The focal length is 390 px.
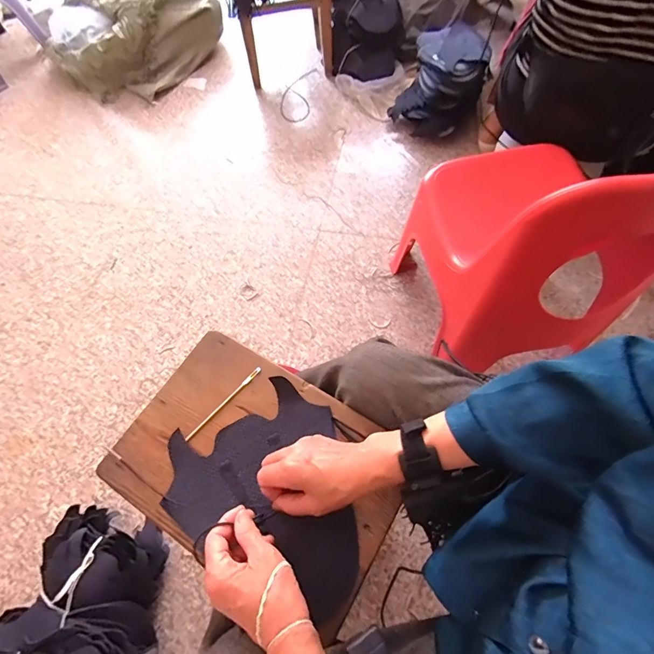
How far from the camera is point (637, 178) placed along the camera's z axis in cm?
39.9

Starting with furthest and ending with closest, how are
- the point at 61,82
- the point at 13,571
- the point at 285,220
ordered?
the point at 61,82 > the point at 285,220 > the point at 13,571

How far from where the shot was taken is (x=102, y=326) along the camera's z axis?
103.6cm

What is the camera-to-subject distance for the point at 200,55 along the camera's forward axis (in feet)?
5.020

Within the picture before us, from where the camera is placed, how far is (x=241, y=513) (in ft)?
1.308

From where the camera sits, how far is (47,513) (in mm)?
839

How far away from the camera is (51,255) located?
115.4cm

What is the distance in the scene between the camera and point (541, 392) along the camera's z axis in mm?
322

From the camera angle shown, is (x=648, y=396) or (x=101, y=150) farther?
(x=101, y=150)

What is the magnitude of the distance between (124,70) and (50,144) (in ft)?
1.274

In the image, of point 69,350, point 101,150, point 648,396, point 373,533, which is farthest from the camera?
point 101,150

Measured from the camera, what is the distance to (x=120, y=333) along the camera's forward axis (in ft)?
3.361

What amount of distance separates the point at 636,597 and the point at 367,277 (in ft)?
2.905

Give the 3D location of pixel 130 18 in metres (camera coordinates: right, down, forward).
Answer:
(-0.690, -1.086, 1.359)

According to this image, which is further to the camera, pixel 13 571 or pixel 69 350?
pixel 69 350

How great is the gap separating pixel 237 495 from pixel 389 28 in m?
1.601

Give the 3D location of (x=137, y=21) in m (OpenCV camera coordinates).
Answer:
(-0.672, -1.084, 1.371)

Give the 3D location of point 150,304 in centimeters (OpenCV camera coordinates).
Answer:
(-48.4, -6.1, 106.0)

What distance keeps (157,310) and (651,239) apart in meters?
1.036

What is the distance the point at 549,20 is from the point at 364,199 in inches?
22.86

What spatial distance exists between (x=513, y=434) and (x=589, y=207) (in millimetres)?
283

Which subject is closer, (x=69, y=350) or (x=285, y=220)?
(x=69, y=350)

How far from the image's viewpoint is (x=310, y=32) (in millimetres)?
1490
